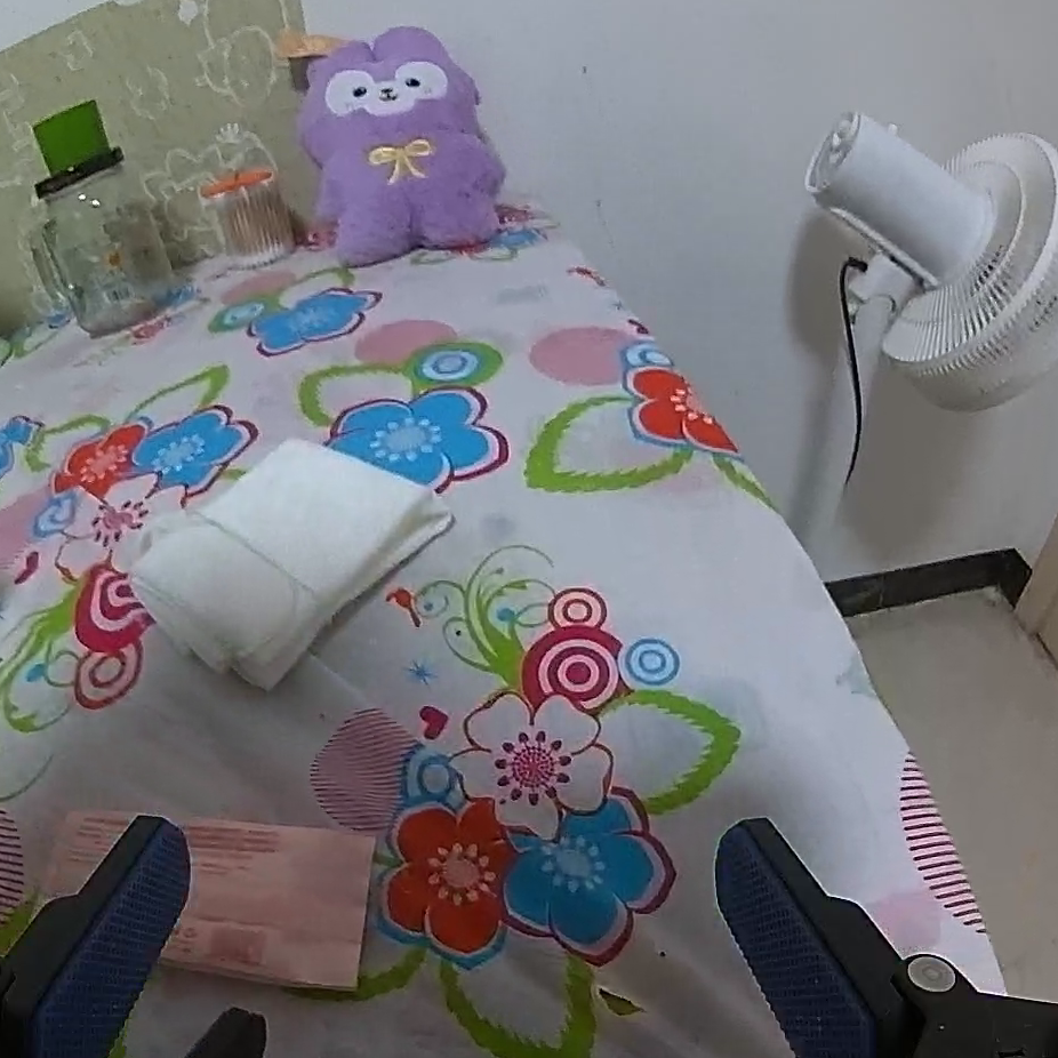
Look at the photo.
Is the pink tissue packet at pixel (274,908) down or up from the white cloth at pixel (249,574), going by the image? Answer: Down.
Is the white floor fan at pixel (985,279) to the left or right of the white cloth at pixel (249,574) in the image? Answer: Right.
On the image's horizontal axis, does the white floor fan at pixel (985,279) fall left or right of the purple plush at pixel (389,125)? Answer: Right.
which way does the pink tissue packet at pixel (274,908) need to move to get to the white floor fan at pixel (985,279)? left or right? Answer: Right.
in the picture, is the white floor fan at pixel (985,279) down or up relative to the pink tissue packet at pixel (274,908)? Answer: Up.
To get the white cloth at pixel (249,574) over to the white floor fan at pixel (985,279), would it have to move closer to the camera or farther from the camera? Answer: Farther.
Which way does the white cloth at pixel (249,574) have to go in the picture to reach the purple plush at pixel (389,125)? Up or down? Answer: Up.
